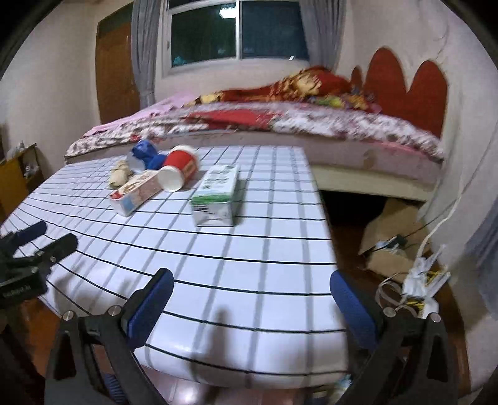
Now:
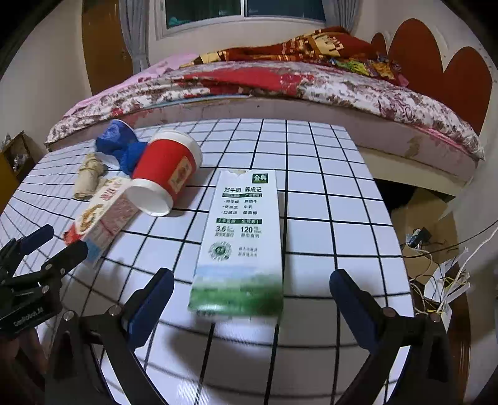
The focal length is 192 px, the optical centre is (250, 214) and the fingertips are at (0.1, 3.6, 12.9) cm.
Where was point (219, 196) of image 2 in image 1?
[208, 174]
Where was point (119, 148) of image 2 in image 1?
[147, 156]
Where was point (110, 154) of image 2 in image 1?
[141, 159]
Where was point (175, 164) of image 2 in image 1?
[186, 162]
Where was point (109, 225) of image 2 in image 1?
[142, 193]
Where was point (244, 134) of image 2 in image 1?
[229, 154]
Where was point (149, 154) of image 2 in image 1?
[171, 156]
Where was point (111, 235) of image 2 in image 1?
[142, 200]
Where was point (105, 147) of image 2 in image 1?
[138, 154]
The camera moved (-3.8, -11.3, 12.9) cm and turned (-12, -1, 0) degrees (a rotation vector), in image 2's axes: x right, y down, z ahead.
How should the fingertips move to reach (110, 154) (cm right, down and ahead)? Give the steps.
Match in image 1: (141, 159)
Lens distortion: noticeable, but triangulation still works here
With the camera's turn undone = (141, 159) rotated by (12, 1, 0) degrees = (136, 113)
Shift in y = 113 - 154 = -41 px
Pixels from centre = 113 - 214 = -101 px
Depth = (focal length * move down - pixels from centre * move ahead) / shift = (192 * (-11.3) - (-101) * 12.9) / (-41) = (-2169.6 - (-1302.9)) / (-41) = -866.7 / (-41) = 21.1 cm
Right of the camera ≈ -20.1 cm
Down from the camera ≈ -8.7 cm
Offset = (right, down, depth) - fingertips = (-20.1, -8.7, 21.1) - (0.1, 3.6, 12.9) = (-20.2, -12.3, 8.2) cm
If I closed now, would that point be between the fingertips? no
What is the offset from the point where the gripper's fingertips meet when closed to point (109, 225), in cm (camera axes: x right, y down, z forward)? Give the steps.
Match in image 1: (142, 193)
Lens distortion: too large to triangulate
Depth ≈ 16.1 cm
Right of the camera ≈ -14.8 cm
Down from the camera ≈ 1.2 cm
Offset = (right, down, depth) - fingertips = (-14.8, 1.2, 16.1) - (0.1, 3.6, 12.9) = (-14.9, -2.4, 3.2) cm
If I closed now, would that point be between the fingertips? no
